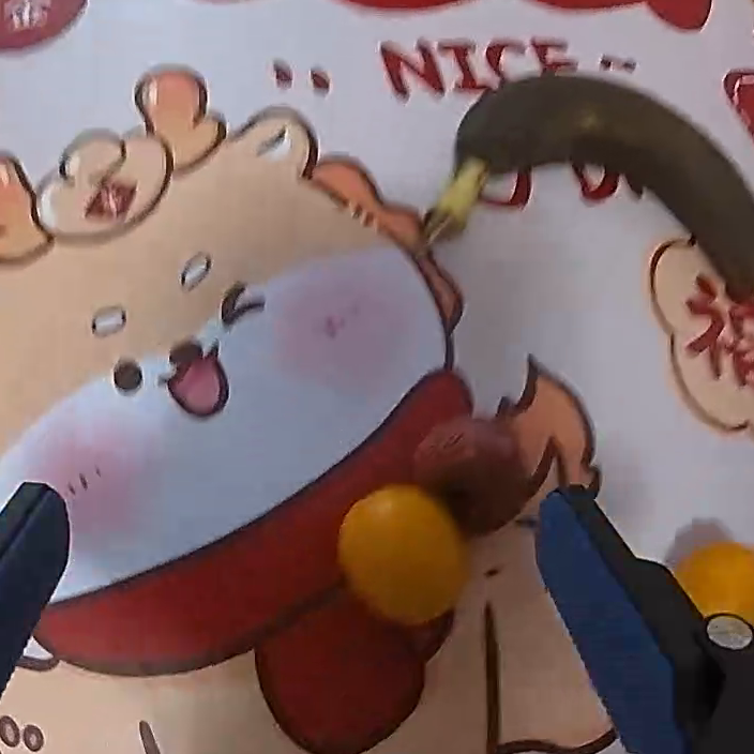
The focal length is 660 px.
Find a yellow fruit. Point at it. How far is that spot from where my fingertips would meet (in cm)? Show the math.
Where the fingertips would meet: at (292, 489), depth ≈ 13.1 cm
Yellow fruit: at (402, 545), depth ≈ 15.3 cm
Ahead = object depth - fingertip depth = 15.3 - 13.1 = 2.2 cm
Right of the fingertips ≈ 2.7 cm
Down from the fingertips ≈ 2.1 cm
Straight-line distance = √(ahead² + right² + down²) = √(2.2² + 2.7² + 2.1²) = 4.1 cm
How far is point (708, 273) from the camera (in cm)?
21.8
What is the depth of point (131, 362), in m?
0.197
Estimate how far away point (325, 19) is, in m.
0.263
